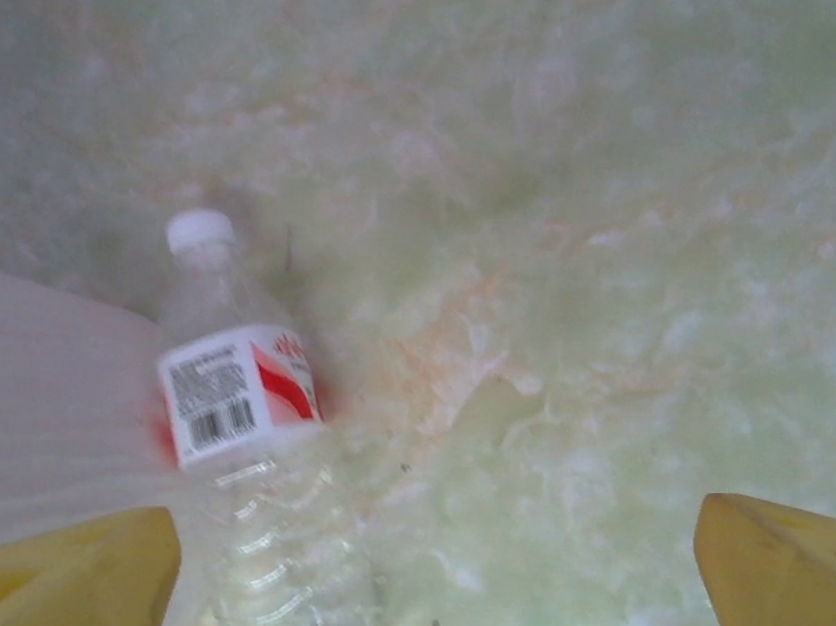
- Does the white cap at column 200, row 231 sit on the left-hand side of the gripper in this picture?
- yep
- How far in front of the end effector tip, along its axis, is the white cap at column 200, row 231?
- The white cap at column 200, row 231 is 18.9 cm ahead.
